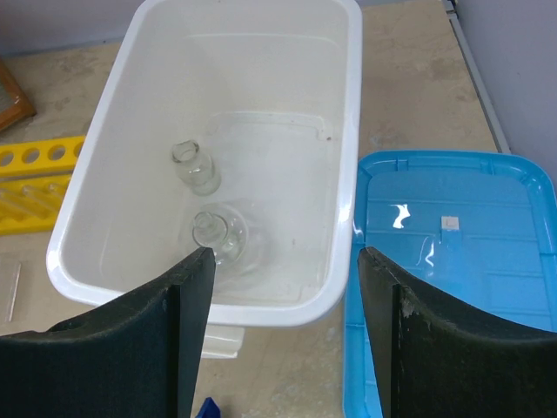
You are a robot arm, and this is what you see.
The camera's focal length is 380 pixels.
**Forward gap along the tool axis between gripper tips and the bottle at (197, 171) (mm)? A rough figure will do. Just the number.**
234

**For alignment with the bottle at (197, 171), what lateral step should the arm take (mm)? A rough figure will do.**
107 to the left

